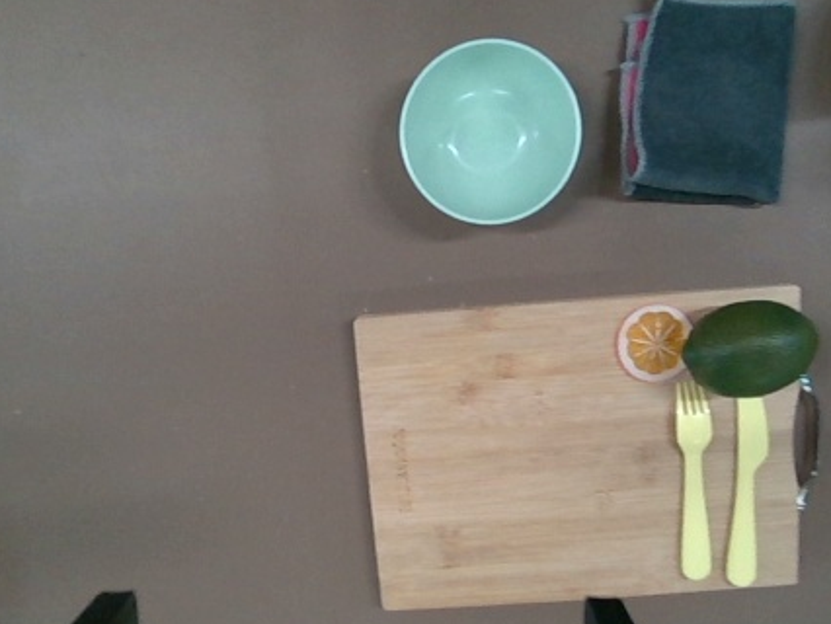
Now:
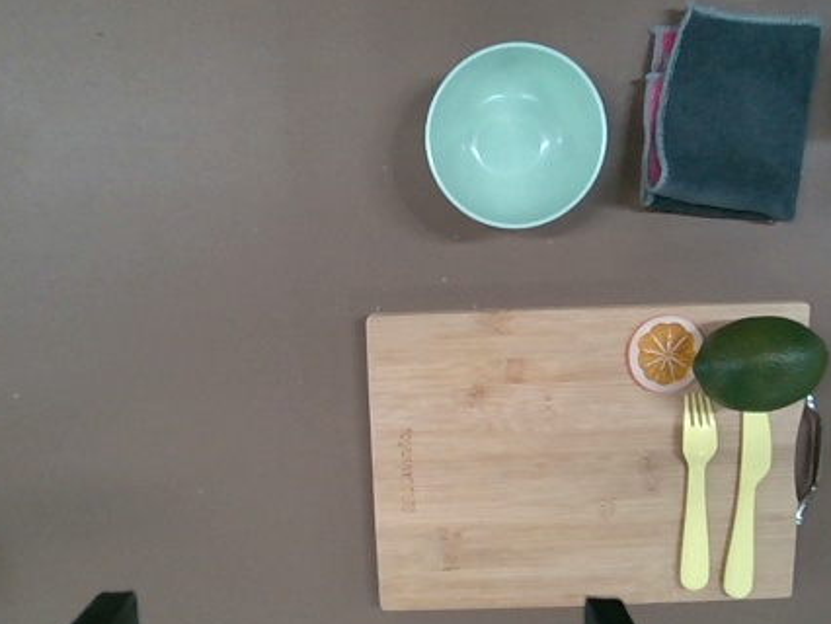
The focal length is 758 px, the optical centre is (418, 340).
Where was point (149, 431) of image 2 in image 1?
[147, 441]
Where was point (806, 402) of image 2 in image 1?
[801, 386]
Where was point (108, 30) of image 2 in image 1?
[88, 49]
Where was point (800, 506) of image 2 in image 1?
[801, 491]
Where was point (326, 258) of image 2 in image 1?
[312, 263]
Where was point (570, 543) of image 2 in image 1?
[569, 536]
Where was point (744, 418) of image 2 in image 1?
[738, 404]
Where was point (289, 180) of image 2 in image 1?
[272, 187]
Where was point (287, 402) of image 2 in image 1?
[281, 407]
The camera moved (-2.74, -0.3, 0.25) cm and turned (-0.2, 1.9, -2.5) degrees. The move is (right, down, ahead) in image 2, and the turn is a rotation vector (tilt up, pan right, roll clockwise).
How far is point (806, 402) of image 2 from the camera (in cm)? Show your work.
In image 1: (801, 386)
Lens distortion: small
With the camera's turn undone = (801, 386) rotated by (0.2, -1.9, 2.5) degrees = (768, 398)
Parallax in x = 768 - 806 = -38 px
Pixels from centre = 768 - 418 = 350 px
Depth = (focal length × move right - pixels from centre × move ahead) / parallax = (758 × (-2.74) - 350 × 0.25) / (-38) = (-2076.92 - 87.5) / (-38) = -2164.42 / (-38) = 57.0 cm
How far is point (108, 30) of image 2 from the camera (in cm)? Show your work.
In image 1: (88, 49)
Lens distortion: small
With the camera's turn undone = (88, 49) rotated by (0.2, -1.9, 2.5) degrees = (71, 27)
Parallax in x = 71 - 108 = -37 px
Pixels from centre = 71 - 418 = -347 px
Depth = (focal length × move right - pixels from centre × move ahead) / parallax = (758 × (-2.74) - (-347) × 0.25) / (-37) = (-2076.92 - (-86.75)) / (-37) = -1990.17 / (-37) = 53.8 cm
